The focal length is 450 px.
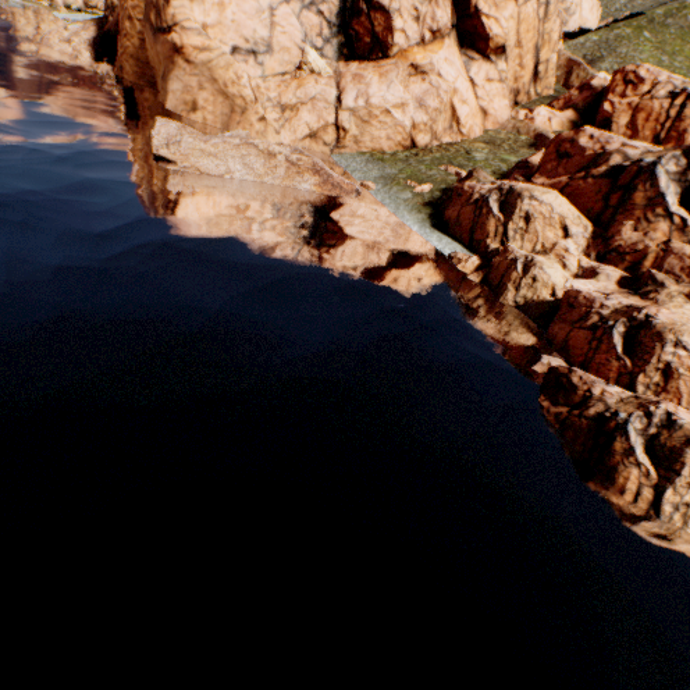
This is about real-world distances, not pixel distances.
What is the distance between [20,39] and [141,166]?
118ft

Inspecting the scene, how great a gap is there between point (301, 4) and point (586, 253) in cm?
3869

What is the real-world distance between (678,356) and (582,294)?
4648 millimetres

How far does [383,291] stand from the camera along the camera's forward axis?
1936 cm

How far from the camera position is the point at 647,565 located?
33.6 ft

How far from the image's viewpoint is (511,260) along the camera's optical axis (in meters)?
22.2

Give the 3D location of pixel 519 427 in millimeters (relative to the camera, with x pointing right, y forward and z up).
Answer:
(5522, 13619, -2617)

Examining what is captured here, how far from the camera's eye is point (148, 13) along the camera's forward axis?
38.6 m

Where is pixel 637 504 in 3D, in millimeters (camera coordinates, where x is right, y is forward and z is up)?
(8275, 11939, -4500)

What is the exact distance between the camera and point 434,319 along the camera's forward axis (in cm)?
1843

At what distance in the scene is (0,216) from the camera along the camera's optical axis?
1662 centimetres

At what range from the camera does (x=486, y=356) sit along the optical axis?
1686 centimetres

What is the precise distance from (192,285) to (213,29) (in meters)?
33.8

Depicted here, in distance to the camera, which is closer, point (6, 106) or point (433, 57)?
point (6, 106)

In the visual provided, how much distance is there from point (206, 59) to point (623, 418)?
39140 mm

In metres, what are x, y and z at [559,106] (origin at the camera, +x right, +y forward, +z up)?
(25.02, 50.69, 27.58)

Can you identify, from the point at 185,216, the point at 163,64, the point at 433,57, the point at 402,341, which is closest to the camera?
the point at 402,341

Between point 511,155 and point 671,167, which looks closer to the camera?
point 671,167

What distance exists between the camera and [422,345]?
16.4 meters

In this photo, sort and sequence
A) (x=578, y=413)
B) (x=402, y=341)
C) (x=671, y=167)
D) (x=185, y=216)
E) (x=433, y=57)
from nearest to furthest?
(x=578, y=413), (x=402, y=341), (x=185, y=216), (x=671, y=167), (x=433, y=57)

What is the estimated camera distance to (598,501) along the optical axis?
1170 cm

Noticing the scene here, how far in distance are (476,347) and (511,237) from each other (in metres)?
10.2
